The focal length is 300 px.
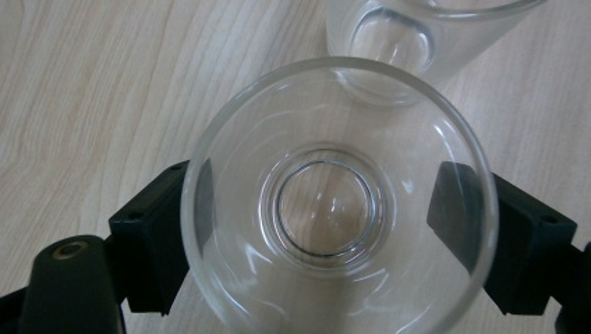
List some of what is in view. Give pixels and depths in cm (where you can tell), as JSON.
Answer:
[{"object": "wooden table", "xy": [89, 84], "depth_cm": 17.1}, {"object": "clear drinking glass", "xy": [339, 202]}]

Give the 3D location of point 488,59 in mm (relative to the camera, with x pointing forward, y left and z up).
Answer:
(158, -101, 57)

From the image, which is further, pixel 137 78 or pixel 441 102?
pixel 137 78

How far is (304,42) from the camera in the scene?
16.6 centimetres

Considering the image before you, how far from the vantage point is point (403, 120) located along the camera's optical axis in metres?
0.15

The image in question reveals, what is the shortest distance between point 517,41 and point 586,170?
0.07 metres

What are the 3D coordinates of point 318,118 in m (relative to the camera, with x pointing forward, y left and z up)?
(0.158, -0.012, 0.025)

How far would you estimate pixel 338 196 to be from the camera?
0.15m

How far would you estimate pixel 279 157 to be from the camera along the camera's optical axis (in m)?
0.16

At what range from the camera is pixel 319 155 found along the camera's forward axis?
157 mm

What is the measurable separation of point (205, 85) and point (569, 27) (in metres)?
0.20

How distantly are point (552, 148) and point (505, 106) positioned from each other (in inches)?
1.20

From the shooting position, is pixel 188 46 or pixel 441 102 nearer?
pixel 441 102

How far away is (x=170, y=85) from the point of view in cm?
16.8

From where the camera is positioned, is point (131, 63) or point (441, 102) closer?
point (441, 102)

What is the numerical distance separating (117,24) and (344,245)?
0.588ft

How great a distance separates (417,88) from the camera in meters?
0.15

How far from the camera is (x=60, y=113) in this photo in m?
0.17
